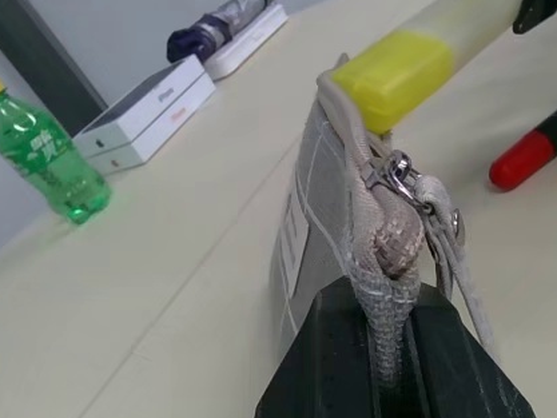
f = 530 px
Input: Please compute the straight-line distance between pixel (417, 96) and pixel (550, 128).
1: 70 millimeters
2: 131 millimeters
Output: 2: 131 millimeters
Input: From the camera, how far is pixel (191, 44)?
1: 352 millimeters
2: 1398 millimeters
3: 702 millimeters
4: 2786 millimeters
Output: 3: 702 millimeters
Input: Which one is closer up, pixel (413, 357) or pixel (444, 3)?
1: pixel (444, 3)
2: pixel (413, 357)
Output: 2: pixel (413, 357)
